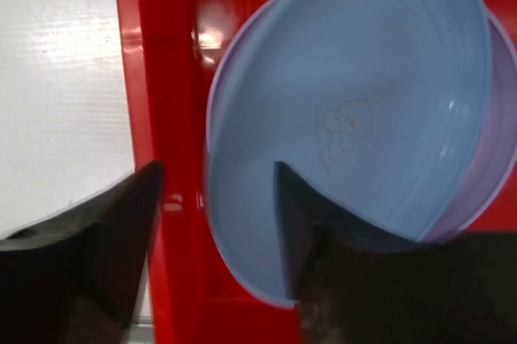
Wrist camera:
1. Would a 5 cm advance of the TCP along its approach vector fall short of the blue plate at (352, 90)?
Yes.
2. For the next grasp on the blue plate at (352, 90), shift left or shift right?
right
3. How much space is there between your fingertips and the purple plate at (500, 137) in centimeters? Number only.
21.1
